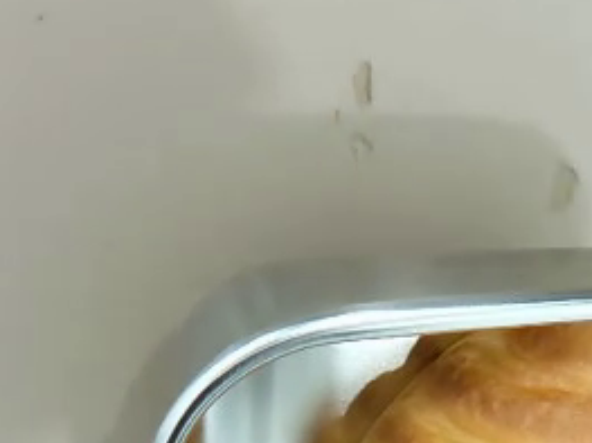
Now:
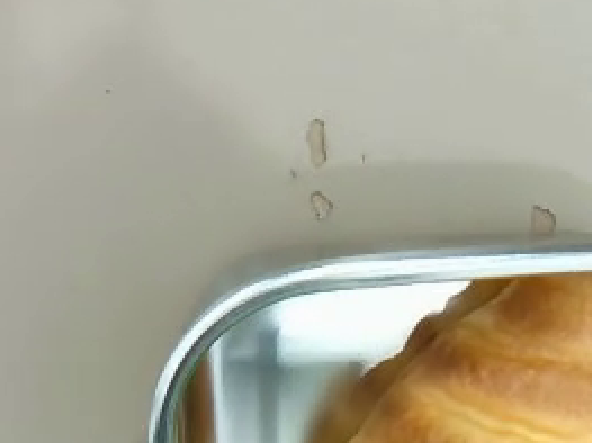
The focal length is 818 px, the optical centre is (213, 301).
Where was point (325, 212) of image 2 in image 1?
[363, 153]
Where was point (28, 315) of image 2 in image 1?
[58, 244]
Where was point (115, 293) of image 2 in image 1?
[149, 225]
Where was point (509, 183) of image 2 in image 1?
[540, 139]
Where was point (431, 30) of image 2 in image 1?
out of view
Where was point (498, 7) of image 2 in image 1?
out of view
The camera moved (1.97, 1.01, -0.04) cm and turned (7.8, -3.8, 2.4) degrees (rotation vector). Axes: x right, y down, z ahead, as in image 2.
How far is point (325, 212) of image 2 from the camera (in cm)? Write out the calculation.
Same point in image 1: (363, 153)
Lens distortion: small
Corrected for the turn = (363, 153) rotated by (-7.8, 3.8, -2.4) degrees = (413, 257)
Parallax in x = 413 − 325 = 88 px
Pixels from centre = 413 − 213 = 200 px
Depth = (focal length × move right − pixels from centre × move ahead) / parallax = (818 × 1.97 − 200 × (-0.04)) / 88 = (1611.46 − (-8)) / 88 = 1619.46 / 88 = 18.4 cm
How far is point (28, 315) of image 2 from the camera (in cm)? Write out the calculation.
Same point in image 1: (58, 244)
Lens distortion: small
Corrected for the turn = (58, 244) rotated by (-7.8, 3.8, -2.4) degrees = (114, 361)
Parallax in x = 114 − 28 = 86 px
Pixels from centre = 114 − 213 = -99 px
Depth = (focal length × move right − pixels from centre × move ahead) / parallax = (818 × 1.97 − (-99) × (-0.04)) / 86 = (1611.46 − 3.96) / 86 = 1607.5 / 86 = 18.7 cm
